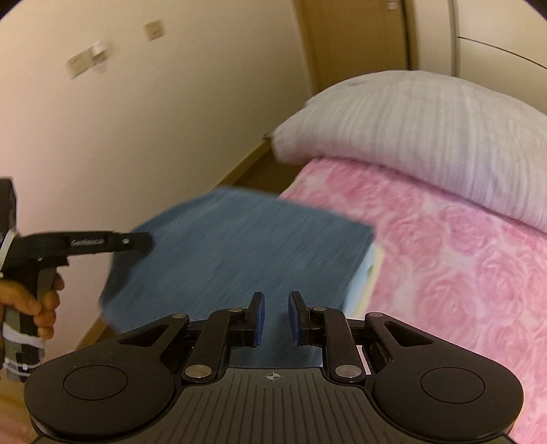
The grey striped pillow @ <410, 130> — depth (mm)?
469mm
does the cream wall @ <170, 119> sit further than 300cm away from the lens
no
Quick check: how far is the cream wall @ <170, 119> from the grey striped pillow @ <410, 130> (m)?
1.116m
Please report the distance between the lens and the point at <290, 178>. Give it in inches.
61.1in
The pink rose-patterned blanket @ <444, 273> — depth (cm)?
38.6cm
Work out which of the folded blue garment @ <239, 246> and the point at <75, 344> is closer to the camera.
the folded blue garment @ <239, 246>
